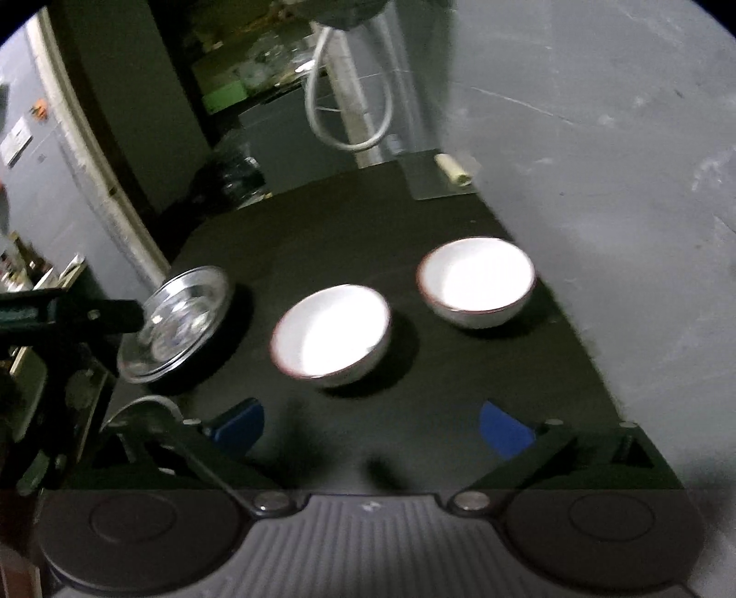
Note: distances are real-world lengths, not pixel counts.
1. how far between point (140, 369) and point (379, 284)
~25.9cm
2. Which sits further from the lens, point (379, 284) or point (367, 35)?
point (367, 35)
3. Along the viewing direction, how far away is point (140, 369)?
~28.8cm
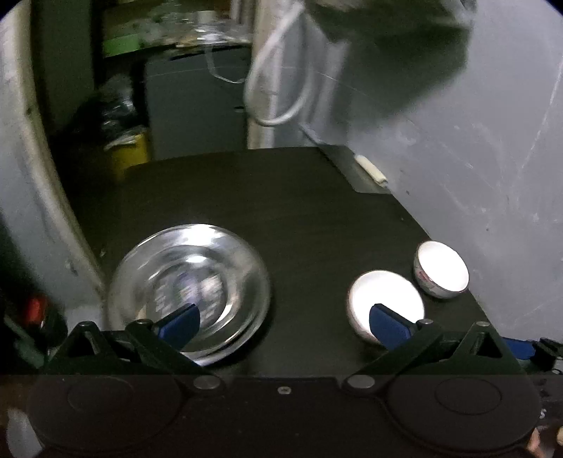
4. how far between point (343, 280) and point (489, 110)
~30.2cm
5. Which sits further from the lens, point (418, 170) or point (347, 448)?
point (418, 170)
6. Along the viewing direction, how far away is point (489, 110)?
~22.9cm
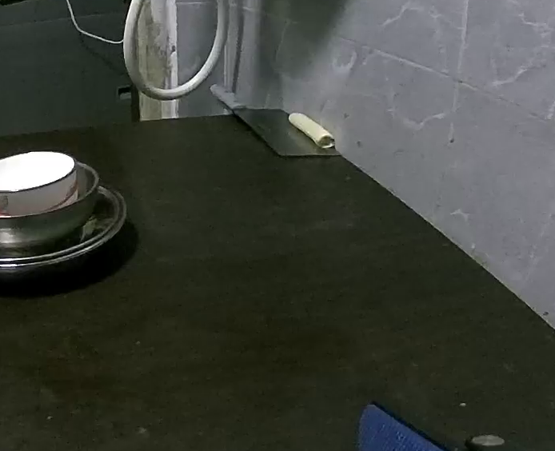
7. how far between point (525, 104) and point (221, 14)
~61.3cm
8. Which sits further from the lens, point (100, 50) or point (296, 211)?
point (100, 50)
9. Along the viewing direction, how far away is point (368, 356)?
~38.3cm
